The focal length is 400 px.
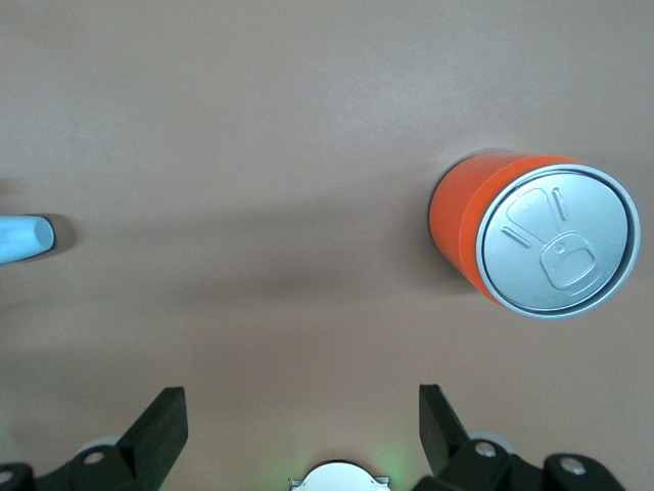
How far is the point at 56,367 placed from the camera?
70.8cm

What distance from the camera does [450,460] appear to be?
105 millimetres

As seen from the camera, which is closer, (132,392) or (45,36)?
(45,36)

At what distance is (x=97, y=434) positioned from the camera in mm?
740

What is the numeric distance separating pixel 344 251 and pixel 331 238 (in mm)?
29

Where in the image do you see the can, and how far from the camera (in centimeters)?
[536,235], 40.1 centimeters

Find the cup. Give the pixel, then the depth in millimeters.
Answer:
(22,238), 586 millimeters

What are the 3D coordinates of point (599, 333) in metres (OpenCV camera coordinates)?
(0.439, 0.141, 0.638)

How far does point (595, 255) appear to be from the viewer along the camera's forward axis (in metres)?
0.402

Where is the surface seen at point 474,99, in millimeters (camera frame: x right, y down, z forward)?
(208, -211, 563)

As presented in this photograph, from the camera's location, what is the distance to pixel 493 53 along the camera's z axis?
0.546 m

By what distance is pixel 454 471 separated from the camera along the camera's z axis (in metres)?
0.097

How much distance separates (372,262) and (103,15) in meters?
0.532

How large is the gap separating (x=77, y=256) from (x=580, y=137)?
808mm

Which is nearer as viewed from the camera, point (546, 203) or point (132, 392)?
point (546, 203)

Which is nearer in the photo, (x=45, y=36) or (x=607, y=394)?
(x=45, y=36)

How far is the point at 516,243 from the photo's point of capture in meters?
0.404

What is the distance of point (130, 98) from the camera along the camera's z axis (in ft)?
1.921

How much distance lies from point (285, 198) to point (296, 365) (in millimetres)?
287
